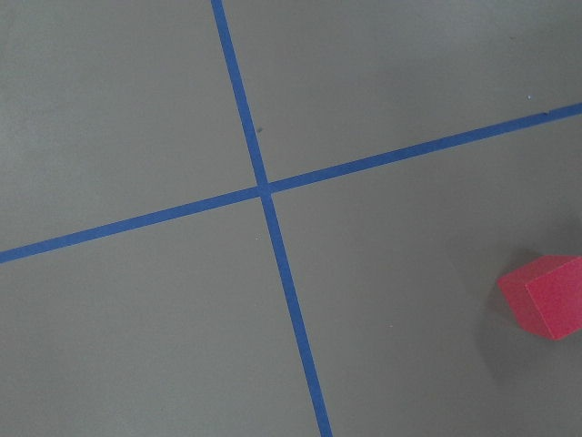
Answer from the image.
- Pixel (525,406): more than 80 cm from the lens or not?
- no
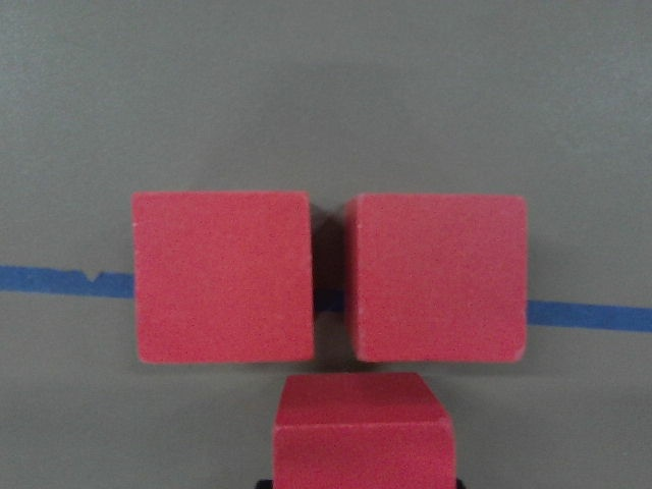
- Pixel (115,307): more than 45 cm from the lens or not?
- no
